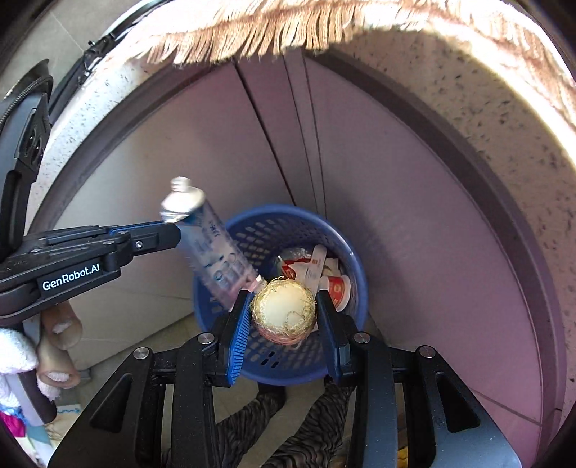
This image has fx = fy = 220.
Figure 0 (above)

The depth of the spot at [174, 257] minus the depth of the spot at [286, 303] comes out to 28.3cm.
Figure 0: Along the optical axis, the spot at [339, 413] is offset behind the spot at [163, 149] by 20.7cm.
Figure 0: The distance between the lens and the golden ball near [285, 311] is 10.5cm.
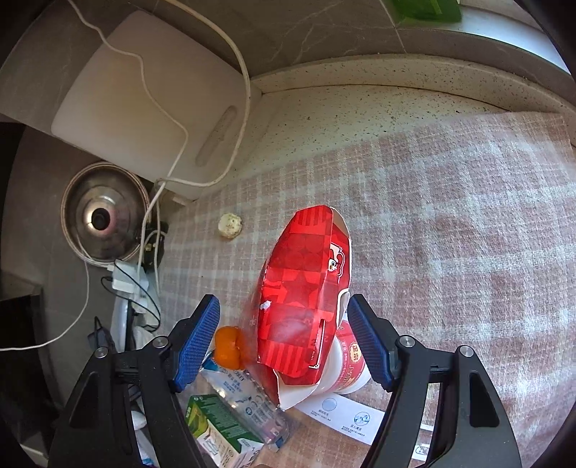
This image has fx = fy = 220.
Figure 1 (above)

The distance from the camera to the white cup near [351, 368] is 12.5cm.
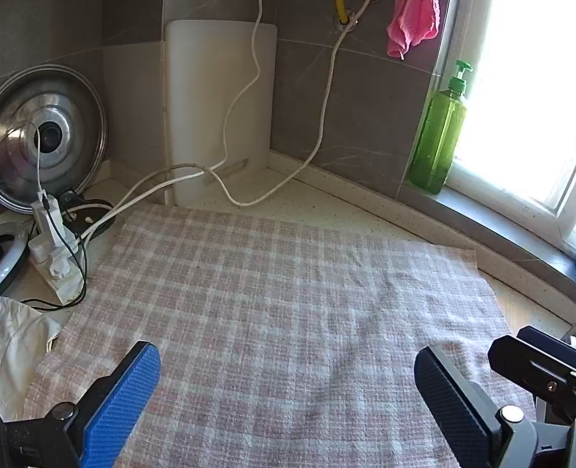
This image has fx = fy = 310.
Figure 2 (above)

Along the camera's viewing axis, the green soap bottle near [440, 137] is 55.8cm out.
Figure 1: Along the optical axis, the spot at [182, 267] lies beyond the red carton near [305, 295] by 27.6cm.
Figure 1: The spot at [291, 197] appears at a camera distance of 25.3cm.
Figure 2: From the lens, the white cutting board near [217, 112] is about 54.2cm away.
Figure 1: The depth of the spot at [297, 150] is 28.3cm.
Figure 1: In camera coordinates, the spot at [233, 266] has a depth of 28.2cm.
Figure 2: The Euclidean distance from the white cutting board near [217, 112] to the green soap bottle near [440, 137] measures 43.6cm.
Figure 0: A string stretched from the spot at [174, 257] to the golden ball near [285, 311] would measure 35.5cm.
